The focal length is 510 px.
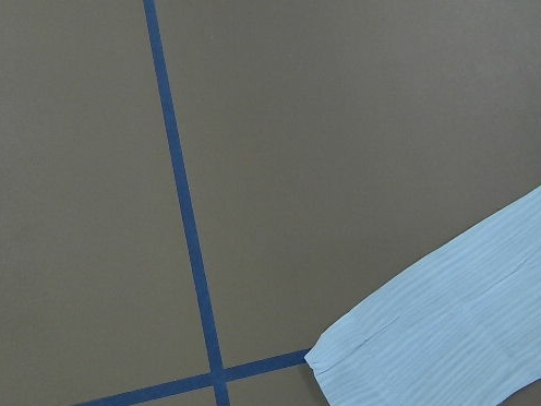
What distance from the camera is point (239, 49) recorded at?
471mm

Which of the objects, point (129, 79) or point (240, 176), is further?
point (129, 79)

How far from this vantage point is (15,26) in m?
0.482

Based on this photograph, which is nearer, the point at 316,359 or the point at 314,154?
the point at 316,359

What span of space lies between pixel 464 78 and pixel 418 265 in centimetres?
18.2

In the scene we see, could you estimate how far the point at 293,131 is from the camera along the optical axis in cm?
44.6

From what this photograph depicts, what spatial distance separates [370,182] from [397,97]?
8.6cm

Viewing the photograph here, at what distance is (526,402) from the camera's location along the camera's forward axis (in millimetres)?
375

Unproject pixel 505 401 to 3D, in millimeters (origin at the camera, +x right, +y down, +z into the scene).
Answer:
(180, 152, 376)

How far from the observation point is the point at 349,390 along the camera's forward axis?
1.239 feet

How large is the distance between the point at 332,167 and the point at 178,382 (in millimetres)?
214

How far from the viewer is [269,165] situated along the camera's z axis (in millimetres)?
437

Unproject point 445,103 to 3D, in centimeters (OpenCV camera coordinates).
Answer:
(15.7, -8.9, 45.2)

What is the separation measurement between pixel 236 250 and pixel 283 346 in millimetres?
85

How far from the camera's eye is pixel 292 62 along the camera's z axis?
0.466 meters

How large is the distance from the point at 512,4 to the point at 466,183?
0.192 metres

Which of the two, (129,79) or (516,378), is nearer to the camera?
(516,378)

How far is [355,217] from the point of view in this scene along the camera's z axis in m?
0.422

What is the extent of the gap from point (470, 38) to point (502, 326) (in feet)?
0.865

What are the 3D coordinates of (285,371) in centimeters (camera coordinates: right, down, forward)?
(1.1, 13.0, 38.6)

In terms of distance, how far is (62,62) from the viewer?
46.9 centimetres
